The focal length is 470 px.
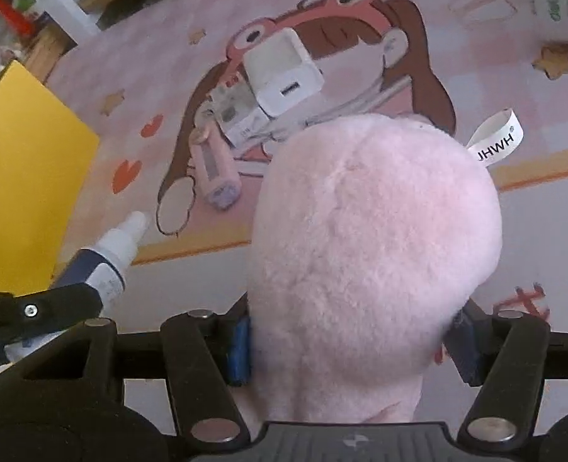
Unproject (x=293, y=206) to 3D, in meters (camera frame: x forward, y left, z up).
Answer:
(0.114, -0.002, 0.006)

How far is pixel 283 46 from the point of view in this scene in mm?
300

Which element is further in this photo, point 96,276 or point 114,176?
point 114,176

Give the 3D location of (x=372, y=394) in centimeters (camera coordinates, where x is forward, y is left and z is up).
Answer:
(11.0, -2.1, -4.1)

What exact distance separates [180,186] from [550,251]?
24.2 centimetres

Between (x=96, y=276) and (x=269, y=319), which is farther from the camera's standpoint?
(x=96, y=276)

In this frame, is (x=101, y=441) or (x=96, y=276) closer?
(x=101, y=441)

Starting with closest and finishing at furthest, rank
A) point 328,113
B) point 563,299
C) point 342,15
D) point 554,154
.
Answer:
point 563,299
point 554,154
point 328,113
point 342,15

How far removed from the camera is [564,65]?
214mm

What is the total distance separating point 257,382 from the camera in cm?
11.5

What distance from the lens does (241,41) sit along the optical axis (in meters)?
0.384

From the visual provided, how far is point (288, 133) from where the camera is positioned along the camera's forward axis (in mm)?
296

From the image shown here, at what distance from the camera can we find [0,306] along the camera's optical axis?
0.159 meters

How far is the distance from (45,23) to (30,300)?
0.673 m

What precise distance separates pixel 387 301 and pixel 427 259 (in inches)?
0.53

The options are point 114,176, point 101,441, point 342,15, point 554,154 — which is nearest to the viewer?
point 101,441

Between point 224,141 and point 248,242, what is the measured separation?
0.079m

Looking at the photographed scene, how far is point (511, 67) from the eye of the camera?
0.232m

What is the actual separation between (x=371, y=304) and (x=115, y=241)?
0.599ft

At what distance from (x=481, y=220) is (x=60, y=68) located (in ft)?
2.253

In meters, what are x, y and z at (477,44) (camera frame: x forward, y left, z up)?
(0.252, -0.115, 0.113)

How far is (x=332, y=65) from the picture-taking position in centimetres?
30.8

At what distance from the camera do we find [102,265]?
0.230 m
